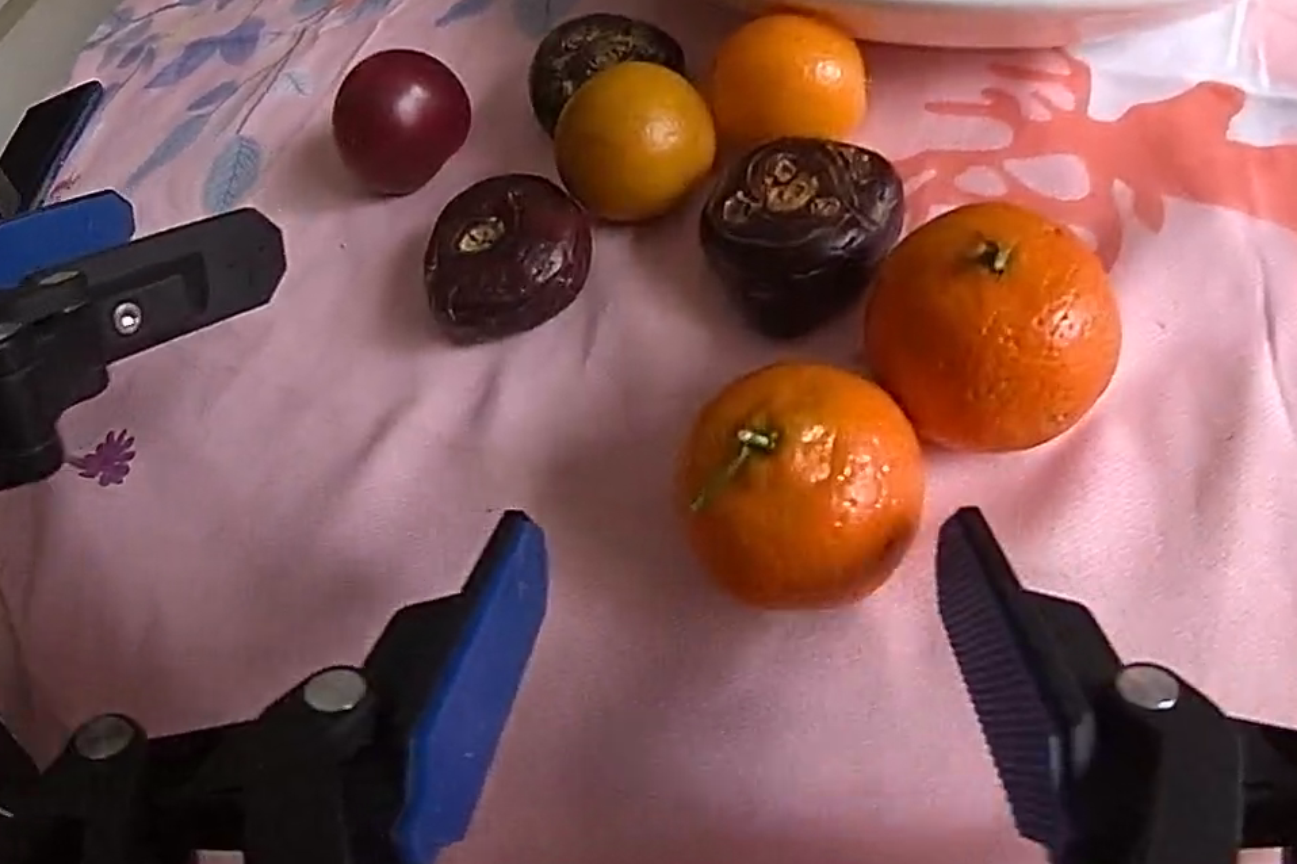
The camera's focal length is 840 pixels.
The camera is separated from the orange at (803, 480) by 11.8 cm.
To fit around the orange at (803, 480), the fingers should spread 3.8 cm.
